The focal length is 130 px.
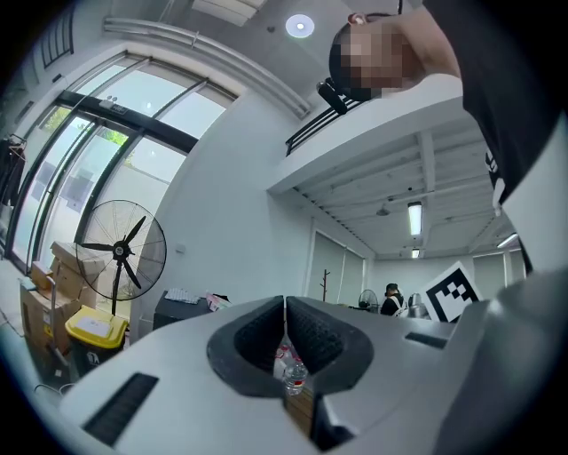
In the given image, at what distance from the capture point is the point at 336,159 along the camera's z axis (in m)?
1.486

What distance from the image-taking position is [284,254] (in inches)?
100.00

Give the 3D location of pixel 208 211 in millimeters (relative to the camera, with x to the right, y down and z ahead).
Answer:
(-1106, -224, 1774)

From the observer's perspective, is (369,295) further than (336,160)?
Yes

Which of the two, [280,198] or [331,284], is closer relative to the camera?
[280,198]

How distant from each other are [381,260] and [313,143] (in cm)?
624.4

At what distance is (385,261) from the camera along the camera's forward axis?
5.302 meters

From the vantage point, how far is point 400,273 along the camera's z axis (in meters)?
4.614

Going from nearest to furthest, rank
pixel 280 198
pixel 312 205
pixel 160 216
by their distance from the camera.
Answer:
1. pixel 160 216
2. pixel 280 198
3. pixel 312 205

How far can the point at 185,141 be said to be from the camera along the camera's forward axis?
1895 mm

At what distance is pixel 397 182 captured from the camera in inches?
73.81

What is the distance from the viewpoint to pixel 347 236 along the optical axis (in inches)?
162.29

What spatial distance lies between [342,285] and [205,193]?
4.512m

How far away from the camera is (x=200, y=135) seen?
210.9cm

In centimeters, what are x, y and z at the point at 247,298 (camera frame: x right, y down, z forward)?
(-60.1, 112.9, 195.3)

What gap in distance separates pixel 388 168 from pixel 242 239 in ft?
8.449

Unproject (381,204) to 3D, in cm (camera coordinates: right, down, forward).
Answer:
(211.6, -49.8, 255.8)

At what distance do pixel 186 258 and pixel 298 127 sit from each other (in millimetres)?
4148

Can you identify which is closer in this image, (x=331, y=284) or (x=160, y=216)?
(x=160, y=216)

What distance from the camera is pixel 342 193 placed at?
256.4cm

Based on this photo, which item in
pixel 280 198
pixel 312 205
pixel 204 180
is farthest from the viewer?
pixel 312 205

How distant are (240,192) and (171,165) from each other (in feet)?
4.470

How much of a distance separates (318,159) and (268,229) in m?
1.416
